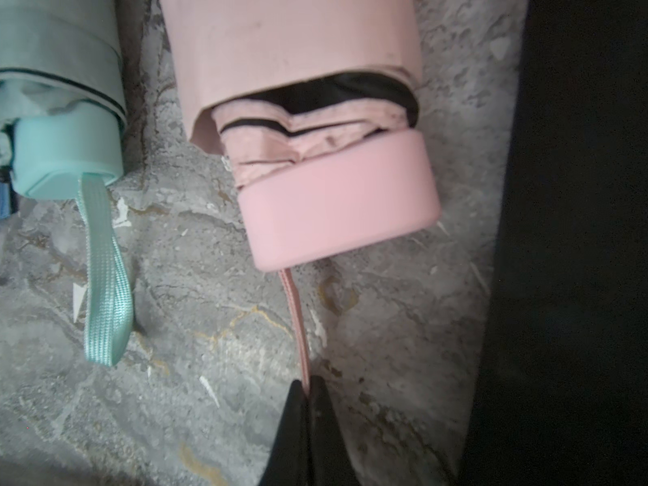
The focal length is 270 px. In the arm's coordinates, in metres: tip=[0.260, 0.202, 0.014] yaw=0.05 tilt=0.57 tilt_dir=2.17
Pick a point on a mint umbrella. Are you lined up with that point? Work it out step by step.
Mint umbrella: at (62, 147)
Spot straight below the gripper: (316, 388)
Offset right in the picture ≈ -0.084 m
Offset up in the picture ≈ 0.080 m
Picture right, in the arm's axes = (cos(yaw), sin(yaw)) = (cos(0.05), sin(0.05)) = (0.999, 0.050)
Picture up, in the arm's axes = (-sin(yaw), cos(yaw)) = (-0.050, 0.999)
Move = offset right · picture right + offset up · picture up = -0.084 · (0.999, 0.050) + 0.080 · (-0.050, 0.999) = (-0.088, 0.076) m
New position = tip + move = (0.260, 0.202) + (-0.088, 0.076) = (0.172, 0.278) m
Distance to move = √((-0.088)² + 0.076²) = 0.116 m
Lined up (within 0.02 m)? 0.116 ≥ 0.02, so no
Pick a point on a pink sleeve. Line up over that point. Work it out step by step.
Pink sleeve: at (293, 54)
Spot straight below the gripper: (316, 388)
Offset right in the picture ≈ 0.005 m (measured parallel to the ground, though from here the point appears left of the landing spot)
Offset up in the picture ≈ 0.090 m
Picture right, in the arm's axes = (cos(yaw), sin(yaw)) = (cos(0.05), sin(0.05)) = (0.999, 0.050)
Picture up, in the arm's axes = (-sin(yaw), cos(yaw)) = (-0.050, 0.999)
Move = offset right · picture right + offset up · picture up = 0.005 · (0.999, 0.050) + 0.090 · (-0.050, 0.999) = (0.000, 0.090) m
New position = tip + move = (0.260, 0.202) + (0.000, 0.090) = (0.260, 0.292) m
Distance to move = √(0.000² + 0.090²) = 0.090 m
Lined up already (within 0.02 m)? 0.090 ≥ 0.02, so no
